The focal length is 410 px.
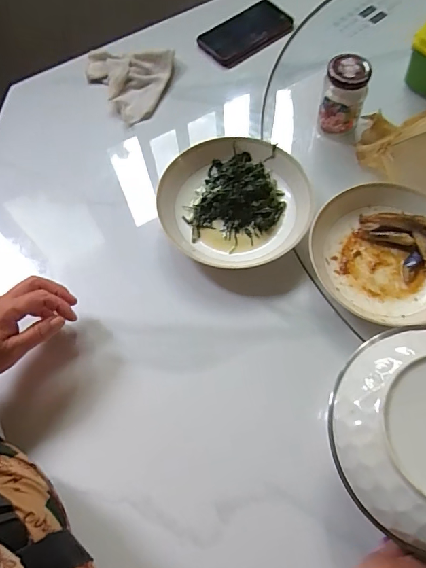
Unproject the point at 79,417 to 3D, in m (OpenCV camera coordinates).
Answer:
(-0.147, 0.150, 0.459)

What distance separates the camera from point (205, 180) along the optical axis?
1.921 ft

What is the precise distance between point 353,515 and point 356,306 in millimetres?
227

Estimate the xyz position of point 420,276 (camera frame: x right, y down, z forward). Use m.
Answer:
(0.264, -0.008, 0.503)

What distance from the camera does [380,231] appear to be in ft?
1.73

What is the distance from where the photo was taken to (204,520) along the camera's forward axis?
0.41 metres

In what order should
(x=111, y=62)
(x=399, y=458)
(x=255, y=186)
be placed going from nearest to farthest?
(x=399, y=458) → (x=255, y=186) → (x=111, y=62)

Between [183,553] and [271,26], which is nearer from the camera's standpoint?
[183,553]

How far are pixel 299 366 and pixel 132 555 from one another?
0.26m

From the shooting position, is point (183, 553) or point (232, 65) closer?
point (183, 553)

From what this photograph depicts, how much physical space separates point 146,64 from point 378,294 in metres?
0.52

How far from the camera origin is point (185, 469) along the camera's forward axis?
433 millimetres

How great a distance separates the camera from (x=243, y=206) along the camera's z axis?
54.7 centimetres

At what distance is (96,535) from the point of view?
0.40 metres

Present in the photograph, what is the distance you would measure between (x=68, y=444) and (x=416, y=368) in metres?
0.37

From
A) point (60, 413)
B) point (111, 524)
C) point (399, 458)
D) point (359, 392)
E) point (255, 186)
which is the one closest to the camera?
point (399, 458)

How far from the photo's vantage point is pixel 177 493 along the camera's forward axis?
420mm

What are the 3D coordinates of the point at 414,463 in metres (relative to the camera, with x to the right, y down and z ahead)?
(0.168, 0.149, 0.318)

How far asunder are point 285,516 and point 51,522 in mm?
223

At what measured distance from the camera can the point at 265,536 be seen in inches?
15.50

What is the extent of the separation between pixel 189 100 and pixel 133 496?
22.83 inches

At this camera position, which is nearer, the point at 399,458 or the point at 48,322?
the point at 399,458

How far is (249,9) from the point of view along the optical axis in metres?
0.75
